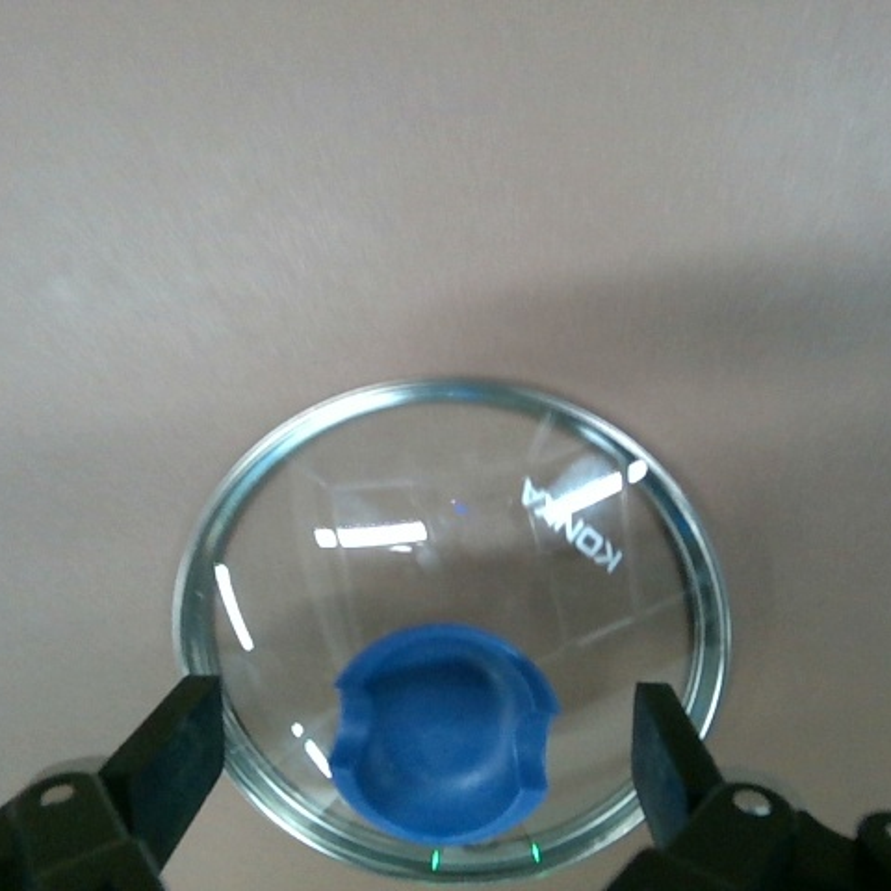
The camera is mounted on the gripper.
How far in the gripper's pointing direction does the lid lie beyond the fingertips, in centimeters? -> 6.2cm
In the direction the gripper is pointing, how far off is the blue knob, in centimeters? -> 1.3cm
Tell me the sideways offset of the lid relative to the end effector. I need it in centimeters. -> 0.4cm to the right
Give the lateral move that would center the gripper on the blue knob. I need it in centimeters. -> 0.2cm to the right
